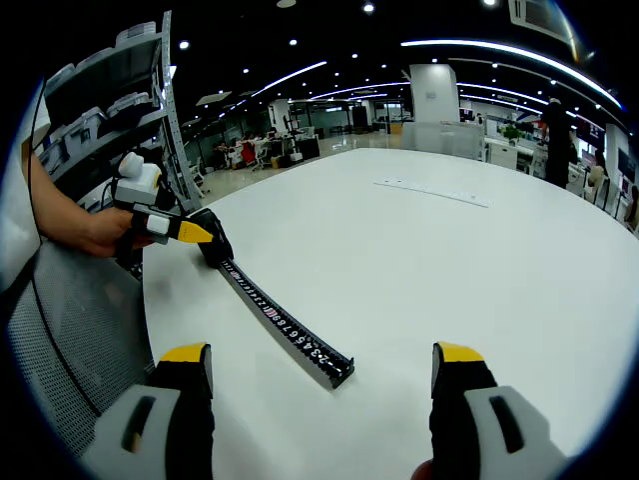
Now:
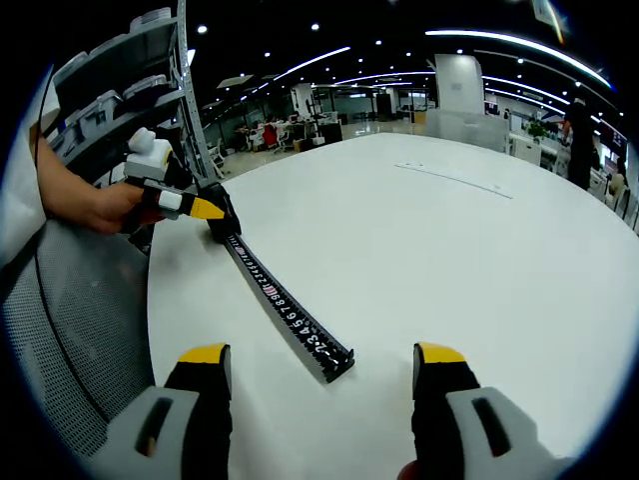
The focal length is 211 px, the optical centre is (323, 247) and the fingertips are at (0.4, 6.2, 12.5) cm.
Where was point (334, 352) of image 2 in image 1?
[337, 362]
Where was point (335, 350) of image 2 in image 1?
[337, 360]
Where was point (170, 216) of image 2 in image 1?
[159, 240]
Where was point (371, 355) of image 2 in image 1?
[371, 362]
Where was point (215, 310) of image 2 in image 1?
[218, 333]
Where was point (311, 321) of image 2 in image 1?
[312, 337]
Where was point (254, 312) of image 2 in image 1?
[256, 332]
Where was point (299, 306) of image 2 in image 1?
[299, 325]
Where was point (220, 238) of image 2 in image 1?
[213, 263]
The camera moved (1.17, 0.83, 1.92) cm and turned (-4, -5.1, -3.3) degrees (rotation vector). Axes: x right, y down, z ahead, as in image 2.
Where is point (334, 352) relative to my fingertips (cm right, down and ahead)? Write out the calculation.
Match in image 1: (337, 362)
Lens distortion: noticeable, but triangulation still works here
With the camera's turn undone = (337, 362) rotated by (4, 5.1, 3.3) degrees = (349, 346)
Shift in x = 349 − 334 = 15 px
Pixels from centre = 349 − 323 = 26 px
Depth = (focal length × move right − pixels from centre × move ahead) / shift = (211 × 1.17 − 26 × 1.92) / 15 = (246.87 − 49.92) / 15 = 196.95 / 15 = 13.1 cm
Right of the camera ≈ 0.8 cm
Down from the camera ≈ 7.1 cm
Offset = (right, down, depth) − fingertips = (0.8, 7.1, 13.1) − (0.4, 6.2, 12.5) = (0.4, 0.9, 0.6) cm
Between the fingers? maybe
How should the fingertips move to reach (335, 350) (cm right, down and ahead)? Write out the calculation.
Match in image 1: (337, 360)
Lens distortion: small
With the camera's turn undone = (337, 360) rotated by (4, 5.1, 3.3) degrees = (349, 344)
Shift in x = 349 − 335 = 14 px
Pixels from centre = 349 − 323 = 26 px
Depth = (focal length × move right − pixels from centre × move ahead) / shift = (211 × 1.17 − 26 × 1.92) / 14 = (246.87 − 49.92) / 14 = 196.95 / 14 = 14.1 cm
Right of the camera ≈ 0.9 cm
Down from the camera ≈ 7.5 cm
Offset = (right, down, depth) − fingertips = (0.9, 7.5, 14.1) − (0.4, 6.2, 12.5) = (0.5, 1.3, 1.6) cm
Between the fingers? no
